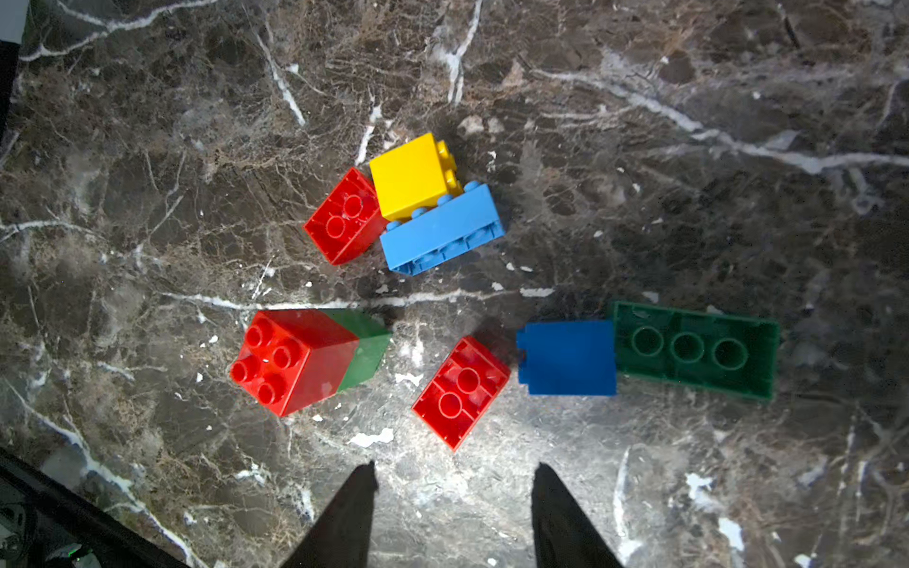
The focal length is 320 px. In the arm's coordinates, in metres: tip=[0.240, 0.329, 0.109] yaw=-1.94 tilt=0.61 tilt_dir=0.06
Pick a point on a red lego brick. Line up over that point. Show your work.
Red lego brick: at (471, 377)
Going straight down, the gripper lands at: (491, 408)
Gap right in the image ≈ -0.011 m
Gap up in the image ≈ 0.014 m
Image right, in the arm's axes = (cos(yaw), sin(yaw)) = (cos(-1.94), sin(-1.94)) = (-0.361, -0.933)
Image up, in the arm's axes = (-sin(yaw), cos(yaw)) = (0.933, -0.361)
Move = gap right × image right + gap up × image up = -0.011 × (-0.361, -0.933) + 0.014 × (0.933, -0.361) = (0.017, 0.005) m
Target = tip + move = (0.240, 0.329) + (0.017, 0.005) = (0.257, 0.334) m
Distance to move = √(0.017² + 0.005²) = 0.018 m
Lined up to begin with (within 0.02 m)? 0.018 < 0.02, so yes
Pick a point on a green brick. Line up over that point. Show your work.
Green brick: at (711, 351)
Going straight down, the gripper lands at: (491, 408)
Gap right in the image ≈ 0.098 m
Gap up in the image ≈ 0.029 m
Image right, in the arm's axes = (cos(yaw), sin(yaw)) = (cos(-1.94), sin(-1.94)) = (-0.361, -0.933)
Image up, in the arm's axes = (-sin(yaw), cos(yaw)) = (0.933, -0.361)
Move = gap right × image right + gap up × image up = 0.098 × (-0.361, -0.933) + 0.029 × (0.933, -0.361) = (-0.008, -0.102) m
Target = tip + move = (0.240, 0.329) + (-0.008, -0.102) = (0.232, 0.227) m
Distance to move = √((-0.008)² + (-0.102)²) = 0.102 m
Lined up to begin with (within 0.02 m)? 0.102 ≥ 0.02, so no
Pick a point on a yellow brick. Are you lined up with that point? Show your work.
Yellow brick: at (414, 170)
Going straight down, the gripper lands at: (491, 408)
Gap right in the image ≈ -0.037 m
Gap up in the image ≈ 0.116 m
Image right, in the arm's axes = (cos(yaw), sin(yaw)) = (cos(-1.94), sin(-1.94)) = (-0.361, -0.933)
Image up, in the arm's axes = (-sin(yaw), cos(yaw)) = (0.933, -0.361)
Move = gap right × image right + gap up × image up = -0.037 × (-0.361, -0.933) + 0.116 × (0.933, -0.361) = (0.122, -0.007) m
Target = tip + move = (0.240, 0.329) + (0.122, -0.007) = (0.362, 0.322) m
Distance to move = √(0.122² + (-0.007)²) = 0.122 m
Lined up (within 0.02 m)? 0.122 ≥ 0.02, so no
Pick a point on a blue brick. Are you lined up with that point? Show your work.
Blue brick: at (450, 229)
Going straight down, the gripper lands at: (491, 408)
Gap right in the image ≈ -0.018 m
Gap up in the image ≈ 0.085 m
Image right, in the arm's axes = (cos(yaw), sin(yaw)) = (cos(-1.94), sin(-1.94)) = (-0.361, -0.933)
Image up, in the arm's axes = (-sin(yaw), cos(yaw)) = (0.933, -0.361)
Move = gap right × image right + gap up × image up = -0.018 × (-0.361, -0.933) + 0.085 × (0.933, -0.361) = (0.086, -0.014) m
Target = tip + move = (0.240, 0.329) + (0.086, -0.014) = (0.326, 0.315) m
Distance to move = √(0.086² + (-0.014)²) = 0.087 m
Lined up (within 0.02 m)? 0.087 ≥ 0.02, so no
